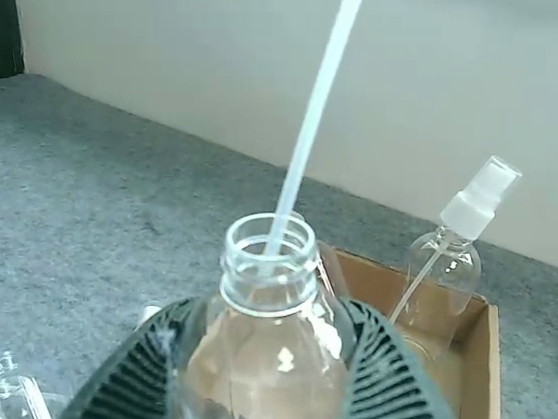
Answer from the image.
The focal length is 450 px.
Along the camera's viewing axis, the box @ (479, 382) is 25.6 cm out.
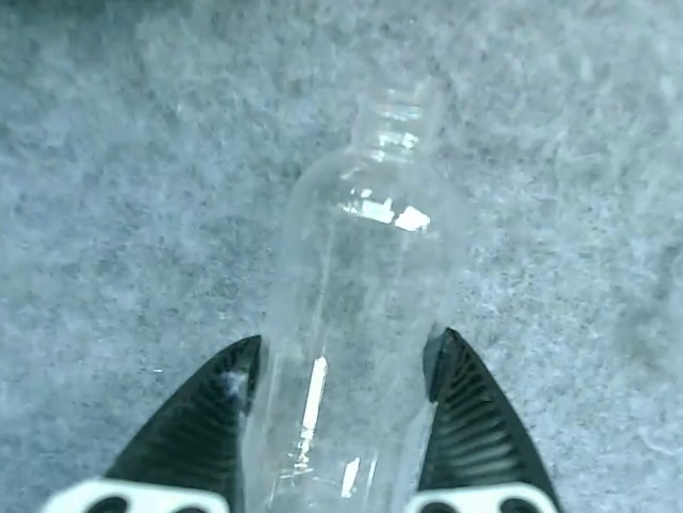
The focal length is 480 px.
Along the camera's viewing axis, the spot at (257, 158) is 12.8 cm out.
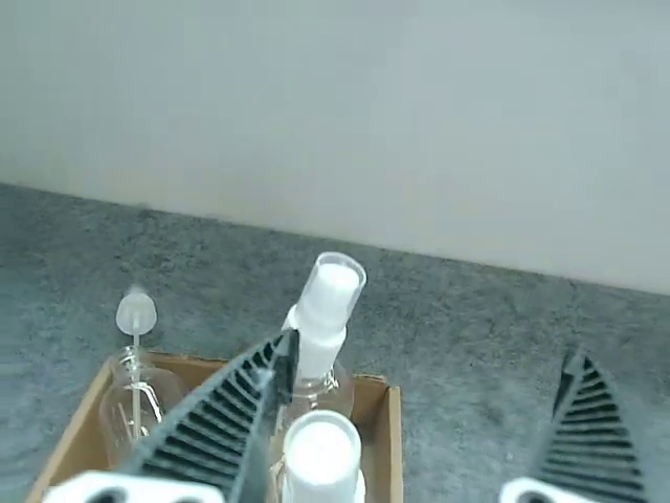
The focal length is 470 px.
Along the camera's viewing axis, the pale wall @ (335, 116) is 34.4 cm out.
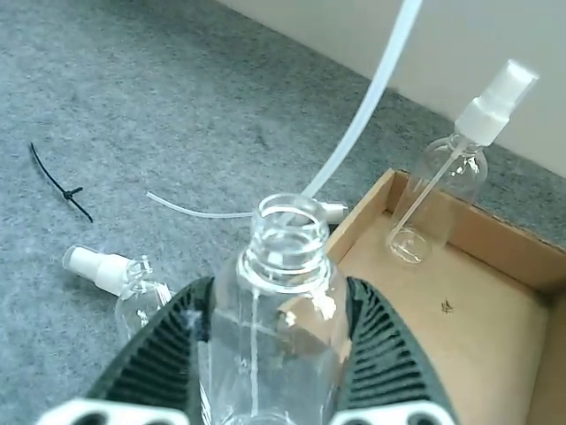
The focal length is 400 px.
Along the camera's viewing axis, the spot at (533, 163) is 40.6 cm out.
